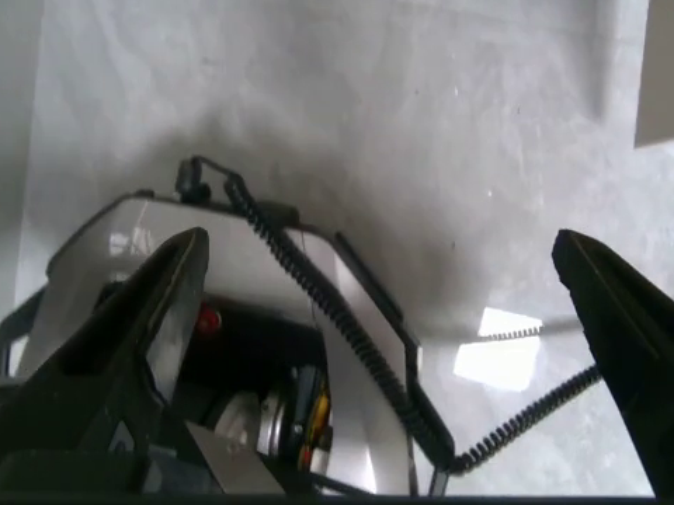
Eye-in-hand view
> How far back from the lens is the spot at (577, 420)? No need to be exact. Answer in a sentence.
It's 66 centimetres away.
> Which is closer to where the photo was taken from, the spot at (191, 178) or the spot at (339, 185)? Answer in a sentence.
I'd say the spot at (191, 178).
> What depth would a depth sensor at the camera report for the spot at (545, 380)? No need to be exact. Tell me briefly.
Roughly 67 centimetres from the viewpoint.
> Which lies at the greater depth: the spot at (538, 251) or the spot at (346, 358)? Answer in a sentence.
The spot at (538, 251) is further away.
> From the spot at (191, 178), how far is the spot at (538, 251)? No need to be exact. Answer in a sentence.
I get 48 centimetres.
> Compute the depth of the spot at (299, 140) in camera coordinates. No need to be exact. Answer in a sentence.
Its depth is about 70 centimetres.
